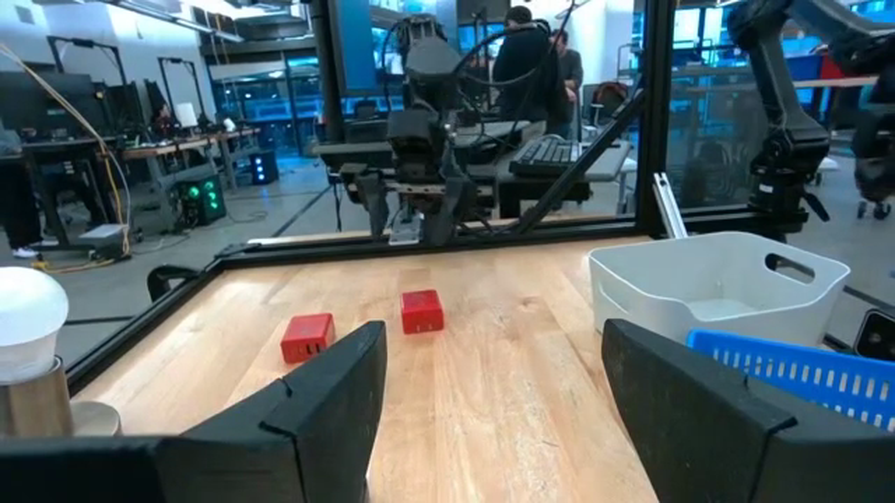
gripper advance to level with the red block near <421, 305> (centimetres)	37.2
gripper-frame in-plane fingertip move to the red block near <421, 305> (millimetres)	45 left, 174 down
